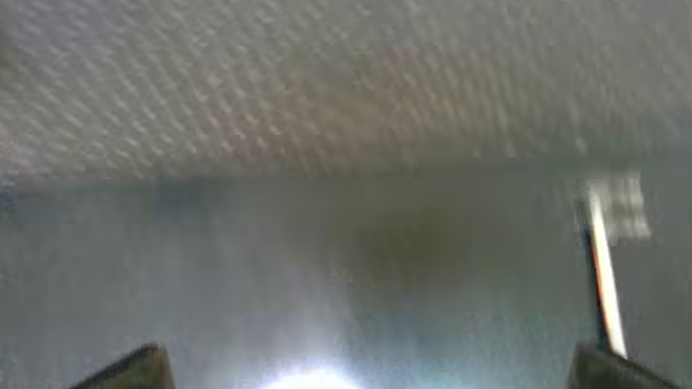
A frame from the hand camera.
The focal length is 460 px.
Prompt: the spot at (298, 284) further from lens than the spot at (282, 64)
Return JSON.
Response: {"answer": true}

Prompt: Is it more than 10 centimeters from the camera to the thin pale rod near (606, 284)? Return JSON.
Response: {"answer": true}

Prompt: The spot at (366, 327) — depth (centimetres)? Return JSON.
Response: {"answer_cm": 32.1}

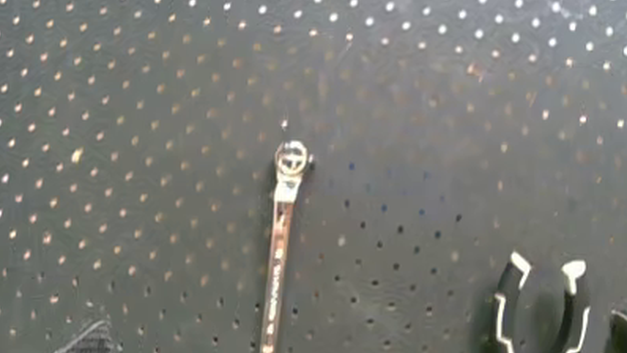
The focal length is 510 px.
Prompt: the pliers near (575, 322) further from lens than the spot at (129, 167)
Return JSON.
Response: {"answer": false}

Prompt: Is it more than 55 centimeters from the camera to the pegboard near (407, 63)? Return JSON.
Response: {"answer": false}

Prompt: The spot at (204, 172) — depth (centimetres)? Return JSON.
Response: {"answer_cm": 36.2}

